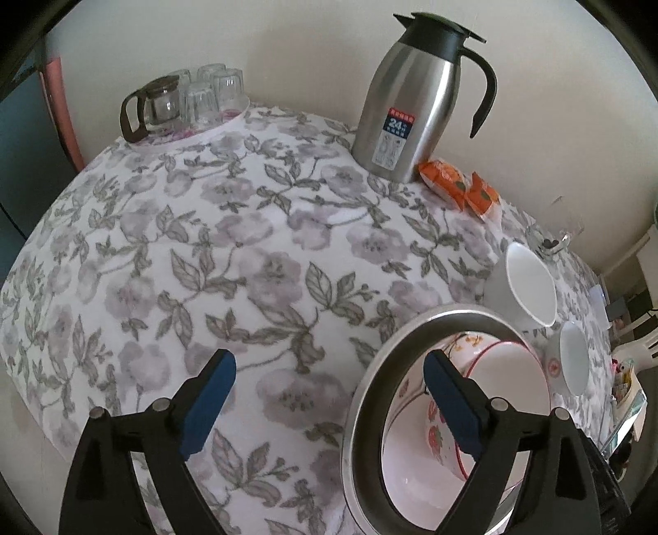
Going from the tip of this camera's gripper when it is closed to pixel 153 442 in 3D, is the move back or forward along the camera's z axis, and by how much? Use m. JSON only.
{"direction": "back", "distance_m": 0.081}

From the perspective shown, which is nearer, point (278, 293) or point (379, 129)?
point (278, 293)

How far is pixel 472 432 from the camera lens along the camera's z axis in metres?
0.06

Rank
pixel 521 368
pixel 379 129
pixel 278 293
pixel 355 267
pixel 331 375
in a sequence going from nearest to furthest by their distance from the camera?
pixel 521 368, pixel 331 375, pixel 278 293, pixel 355 267, pixel 379 129

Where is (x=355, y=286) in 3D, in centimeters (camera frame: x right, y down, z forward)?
(2.9, 0.4, 26.4)

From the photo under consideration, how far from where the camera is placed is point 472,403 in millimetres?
70

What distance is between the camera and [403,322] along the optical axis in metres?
0.25

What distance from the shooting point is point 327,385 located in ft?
0.70

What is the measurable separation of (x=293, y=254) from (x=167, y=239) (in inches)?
6.08

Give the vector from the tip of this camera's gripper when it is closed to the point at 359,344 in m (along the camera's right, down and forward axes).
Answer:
(0.030, 0.024, 0.106)

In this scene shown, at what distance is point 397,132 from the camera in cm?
29.2

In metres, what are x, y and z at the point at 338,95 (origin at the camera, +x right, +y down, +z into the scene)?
(0.021, -0.380, 0.409)

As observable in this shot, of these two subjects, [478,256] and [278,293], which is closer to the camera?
[278,293]

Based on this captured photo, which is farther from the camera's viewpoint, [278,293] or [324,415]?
[278,293]

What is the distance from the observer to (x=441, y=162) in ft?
1.14

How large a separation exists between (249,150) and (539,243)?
0.55 m

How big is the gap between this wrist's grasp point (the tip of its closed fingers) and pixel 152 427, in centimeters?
9.4

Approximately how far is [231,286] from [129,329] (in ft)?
0.41

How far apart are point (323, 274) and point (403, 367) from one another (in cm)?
13.1

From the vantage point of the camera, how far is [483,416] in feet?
0.21

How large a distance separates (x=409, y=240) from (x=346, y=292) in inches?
4.63

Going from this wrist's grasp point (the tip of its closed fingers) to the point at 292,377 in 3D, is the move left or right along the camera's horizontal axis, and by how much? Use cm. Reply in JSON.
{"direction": "left", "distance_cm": 3.1}

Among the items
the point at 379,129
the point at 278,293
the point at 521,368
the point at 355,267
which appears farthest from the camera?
the point at 379,129

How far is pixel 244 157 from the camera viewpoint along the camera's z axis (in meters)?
0.34

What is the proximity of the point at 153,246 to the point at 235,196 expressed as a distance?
0.12 meters

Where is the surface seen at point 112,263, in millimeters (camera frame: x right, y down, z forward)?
(-262, -24, 224)

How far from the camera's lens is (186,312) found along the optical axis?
0.22 m
